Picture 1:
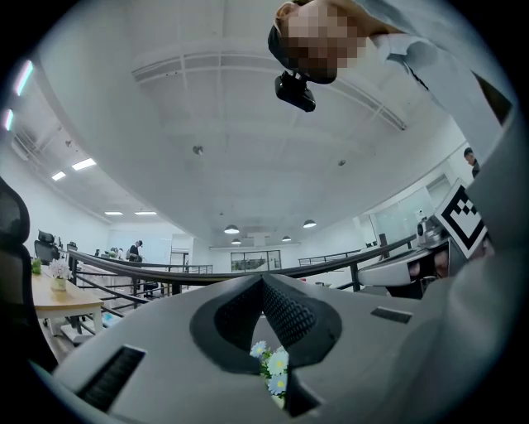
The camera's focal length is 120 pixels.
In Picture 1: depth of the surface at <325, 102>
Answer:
The depth is 1.86 m.
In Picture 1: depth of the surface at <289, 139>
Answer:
2.68 m or so.
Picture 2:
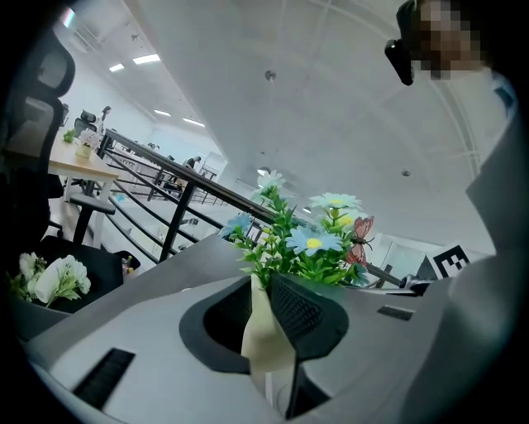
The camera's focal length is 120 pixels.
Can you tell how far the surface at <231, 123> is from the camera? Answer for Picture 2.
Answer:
2.86 m.
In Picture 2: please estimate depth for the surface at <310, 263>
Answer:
0.15 m from the camera.
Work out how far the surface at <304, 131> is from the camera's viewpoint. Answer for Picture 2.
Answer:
Maybe 3.01 m.
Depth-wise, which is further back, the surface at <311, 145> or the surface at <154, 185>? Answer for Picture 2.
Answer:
The surface at <311, 145>, I'd say.
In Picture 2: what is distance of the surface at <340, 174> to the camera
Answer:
The depth is 3.88 m.
